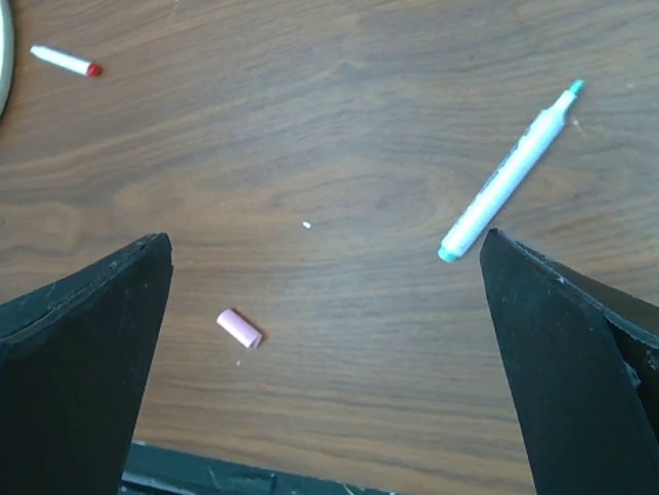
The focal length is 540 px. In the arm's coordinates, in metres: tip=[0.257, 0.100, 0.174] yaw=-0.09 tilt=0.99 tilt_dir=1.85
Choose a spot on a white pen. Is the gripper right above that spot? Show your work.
White pen: at (543, 130)
Spot straight below the gripper: (470, 219)
Gap right in the image ≈ 0.036 m
Gap up in the image ≈ 0.044 m
Image right, in the arm's axes = (cos(yaw), sin(yaw)) = (cos(-0.09), sin(-0.09)) = (0.996, -0.090)
Image up, in the arm's axes = (-sin(yaw), cos(yaw)) = (0.090, 0.996)
Move = gap right × image right + gap up × image up = 0.036 × (0.996, -0.090) + 0.044 × (0.090, 0.996) = (0.040, 0.041) m
Target = tip + move = (0.257, 0.100) + (0.040, 0.041) = (0.297, 0.141) m
Length of the move = √(0.040² + 0.041²) = 0.057 m
Lined up (within 0.02 m)? 0.057 ≥ 0.02, so no
